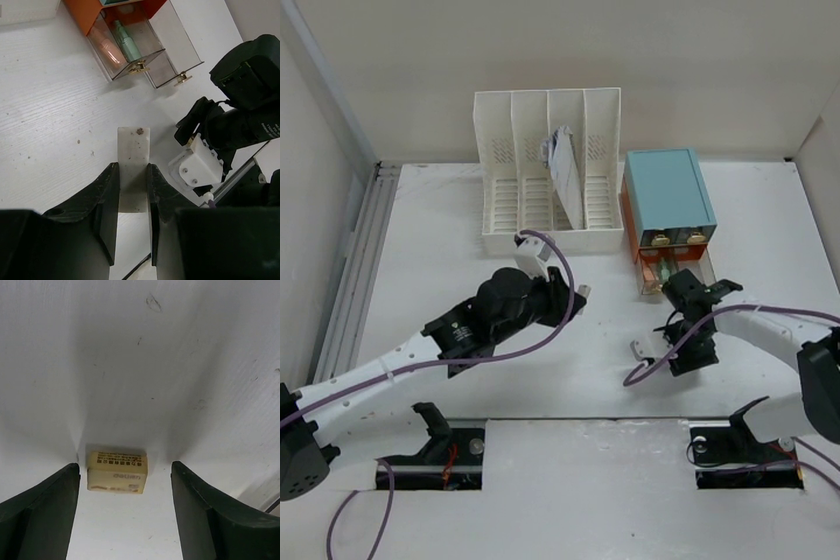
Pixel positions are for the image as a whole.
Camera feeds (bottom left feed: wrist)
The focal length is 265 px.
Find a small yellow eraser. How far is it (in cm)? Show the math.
Pixel: (117, 470)
Endpoints: (87, 470), (146, 475)
Size in pixels = √((146 - 87)² + (475 - 470)²) = 59 px
Actual size ≈ 3.1 cm
Distance = focal length · actual size / size in pixels = 265 · 3.1 / 59 = 13.9 cm
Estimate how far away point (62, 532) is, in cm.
11.4
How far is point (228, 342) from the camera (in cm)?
10.2
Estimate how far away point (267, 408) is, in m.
0.124
